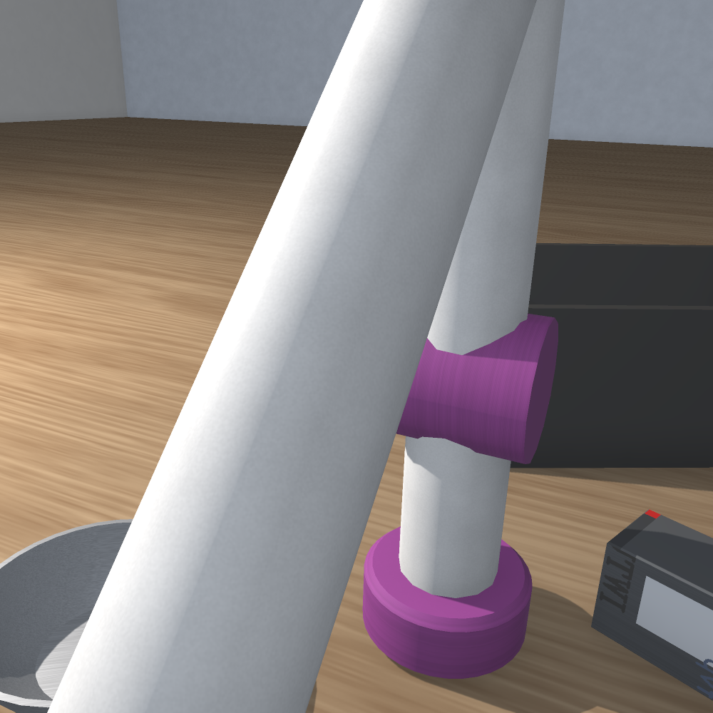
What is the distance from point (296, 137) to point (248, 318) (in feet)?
11.091

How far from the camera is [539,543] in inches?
16.21

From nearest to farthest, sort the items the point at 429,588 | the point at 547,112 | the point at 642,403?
the point at 547,112
the point at 429,588
the point at 642,403

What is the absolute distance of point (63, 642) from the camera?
0.326 m

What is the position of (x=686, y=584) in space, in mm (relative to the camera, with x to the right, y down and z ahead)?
(146, 100, 303)

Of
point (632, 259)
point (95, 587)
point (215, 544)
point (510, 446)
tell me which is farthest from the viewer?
point (632, 259)

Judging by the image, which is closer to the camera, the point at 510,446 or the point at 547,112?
the point at 547,112

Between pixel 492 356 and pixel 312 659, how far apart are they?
15.9 cm

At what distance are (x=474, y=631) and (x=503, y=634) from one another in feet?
0.057

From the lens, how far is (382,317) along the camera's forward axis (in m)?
0.148

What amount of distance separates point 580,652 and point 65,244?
1024mm

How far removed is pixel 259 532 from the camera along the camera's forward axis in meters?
0.128

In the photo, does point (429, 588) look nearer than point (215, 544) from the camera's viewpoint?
No

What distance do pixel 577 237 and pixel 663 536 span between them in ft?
3.308

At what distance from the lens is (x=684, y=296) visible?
2.147 ft

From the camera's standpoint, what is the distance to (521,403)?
261mm

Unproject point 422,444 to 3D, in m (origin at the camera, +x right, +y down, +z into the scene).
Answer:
(0.028, 0.038, 0.296)

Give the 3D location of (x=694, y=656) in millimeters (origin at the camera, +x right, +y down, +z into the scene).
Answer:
(152, 135, 309)

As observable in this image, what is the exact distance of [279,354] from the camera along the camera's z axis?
0.461 ft

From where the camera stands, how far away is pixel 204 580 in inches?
4.90

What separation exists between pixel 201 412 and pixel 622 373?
1.281 feet

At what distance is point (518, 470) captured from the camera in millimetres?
490
